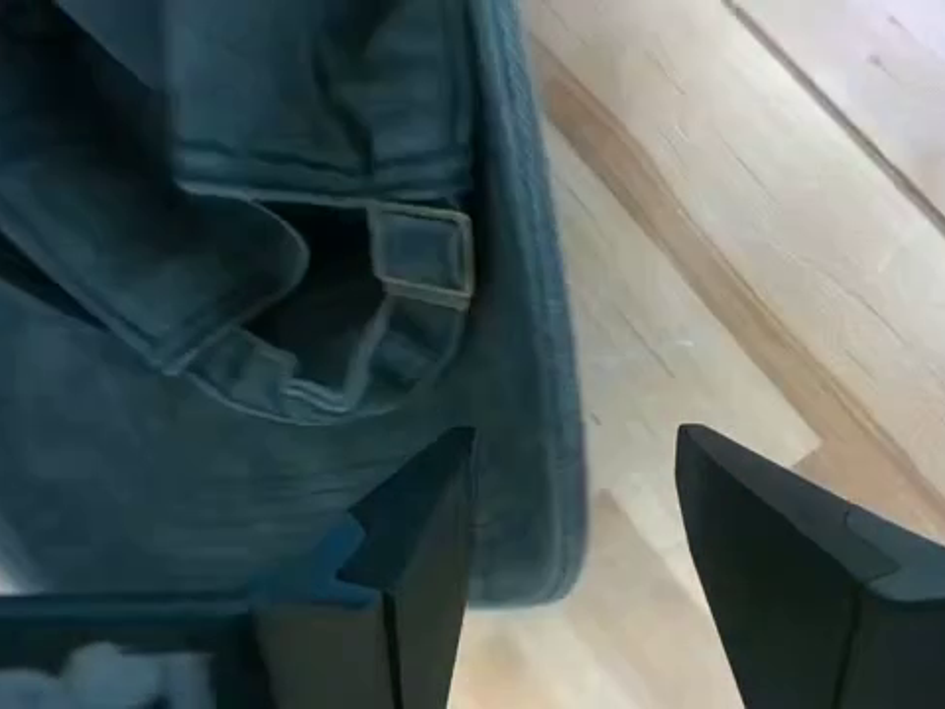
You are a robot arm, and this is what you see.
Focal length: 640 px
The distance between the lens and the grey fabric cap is 14.7 cm.
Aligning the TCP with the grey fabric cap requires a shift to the left.
